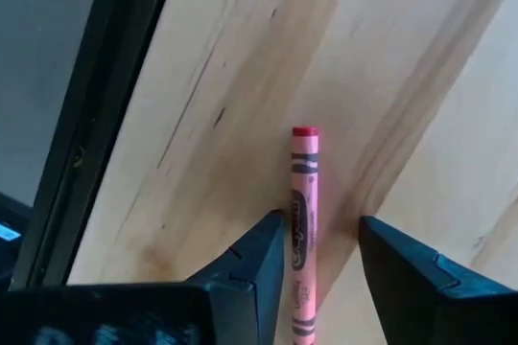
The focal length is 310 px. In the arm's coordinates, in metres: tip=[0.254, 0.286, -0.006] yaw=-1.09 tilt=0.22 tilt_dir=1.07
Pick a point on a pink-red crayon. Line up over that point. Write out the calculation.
Pink-red crayon: at (304, 193)
Spot straight below the gripper: (330, 224)
Offset right in the picture ~ -0.009 m
Offset up in the picture ~ 0.013 m
Picture right, in the arm's axes = (cos(yaw), sin(yaw)) = (cos(-1.09), sin(-1.09)) = (0.462, -0.887)
Picture up, in the arm's axes = (-sin(yaw), cos(yaw)) = (0.887, 0.462)
Move = offset right * picture right + offset up * picture up = -0.009 * (0.462, -0.887) + 0.013 * (0.887, 0.462) = (0.007, 0.014) m
Goal = tip + move = (0.254, 0.286) + (0.007, 0.014) = (0.261, 0.300) m
Distance to move = sqrt(0.007**2 + 0.014**2) = 0.016 m
Lined up before the move (within 0.02 m)? 0.016 < 0.02, so yes
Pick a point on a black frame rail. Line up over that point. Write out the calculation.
Black frame rail: at (93, 143)
Spot straight below the gripper: (330, 224)
Offset right in the picture ~ -0.085 m
Offset up in the picture ~ 0.029 m
Picture right, in the arm's axes = (cos(yaw), sin(yaw)) = (cos(-1.09), sin(-1.09)) = (0.462, -0.887)
Picture up, in the arm's axes = (-sin(yaw), cos(yaw)) = (0.887, 0.462)
Move = offset right * picture right + offset up * picture up = -0.085 * (0.462, -0.887) + 0.029 * (0.887, 0.462) = (-0.014, 0.089) m
Goal = tip + move = (0.254, 0.286) + (-0.014, 0.089) = (0.240, 0.375) m
Distance to move = sqrt((-0.014)**2 + 0.089**2) = 0.090 m
Lined up before the move (within 0.02 m)? 0.090 >= 0.02, so no
